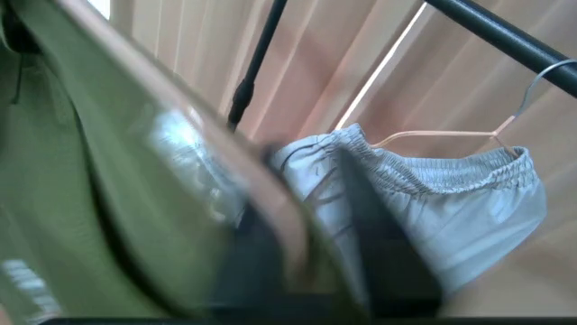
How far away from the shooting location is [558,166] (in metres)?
0.449

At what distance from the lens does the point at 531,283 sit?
540mm

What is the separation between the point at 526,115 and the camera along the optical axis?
0.445 m

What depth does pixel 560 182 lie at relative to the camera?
454 mm

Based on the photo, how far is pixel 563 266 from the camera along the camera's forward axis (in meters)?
0.495

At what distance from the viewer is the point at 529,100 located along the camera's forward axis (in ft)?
1.422

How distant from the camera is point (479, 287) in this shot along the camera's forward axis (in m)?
0.619

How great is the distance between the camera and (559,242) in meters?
0.485

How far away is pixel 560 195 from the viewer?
46.0cm
